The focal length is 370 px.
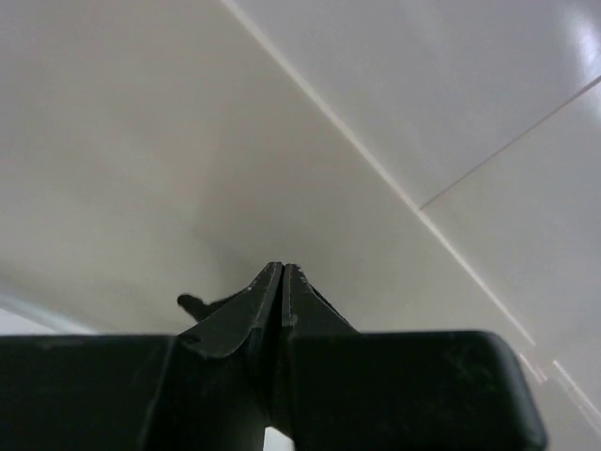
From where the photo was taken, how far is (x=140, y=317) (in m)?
0.637

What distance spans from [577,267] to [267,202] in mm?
585

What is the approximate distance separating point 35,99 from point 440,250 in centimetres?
60.1

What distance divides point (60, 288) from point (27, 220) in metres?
0.133

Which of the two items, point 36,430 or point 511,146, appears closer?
point 36,430

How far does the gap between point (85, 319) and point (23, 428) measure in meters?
0.699

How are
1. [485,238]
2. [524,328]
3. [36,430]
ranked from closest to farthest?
[36,430], [485,238], [524,328]

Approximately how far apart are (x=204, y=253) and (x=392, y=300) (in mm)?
345

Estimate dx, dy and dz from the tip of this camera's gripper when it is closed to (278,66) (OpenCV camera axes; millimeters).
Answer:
(-13, -206, 270)

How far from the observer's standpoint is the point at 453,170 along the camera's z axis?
1.731 ft

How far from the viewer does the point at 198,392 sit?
0.043 meters

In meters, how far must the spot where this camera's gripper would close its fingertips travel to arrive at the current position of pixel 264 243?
0.414

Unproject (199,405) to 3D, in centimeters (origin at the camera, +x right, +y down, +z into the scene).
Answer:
(-1.1, 2.1, 4.3)

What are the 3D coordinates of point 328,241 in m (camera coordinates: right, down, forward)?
(0.054, 0.016, 0.570)

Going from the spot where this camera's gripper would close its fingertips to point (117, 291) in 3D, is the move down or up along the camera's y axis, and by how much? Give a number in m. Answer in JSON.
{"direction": "down", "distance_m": 0.083}

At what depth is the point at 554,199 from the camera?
573mm

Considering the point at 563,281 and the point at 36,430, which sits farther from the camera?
the point at 563,281

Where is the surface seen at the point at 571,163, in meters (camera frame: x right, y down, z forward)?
(0.416, -0.100, 0.542)

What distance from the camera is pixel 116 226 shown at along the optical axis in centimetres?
52.2

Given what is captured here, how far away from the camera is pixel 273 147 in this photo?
474 millimetres

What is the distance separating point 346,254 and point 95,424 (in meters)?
0.570

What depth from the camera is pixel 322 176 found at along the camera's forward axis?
0.504 metres

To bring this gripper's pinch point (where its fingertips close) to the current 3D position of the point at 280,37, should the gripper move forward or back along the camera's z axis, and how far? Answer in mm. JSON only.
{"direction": "forward", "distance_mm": 255}

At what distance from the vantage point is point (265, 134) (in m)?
0.462

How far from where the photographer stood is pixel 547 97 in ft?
1.576

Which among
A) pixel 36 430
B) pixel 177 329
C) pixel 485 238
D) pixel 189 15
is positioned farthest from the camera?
pixel 177 329

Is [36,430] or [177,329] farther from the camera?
[177,329]
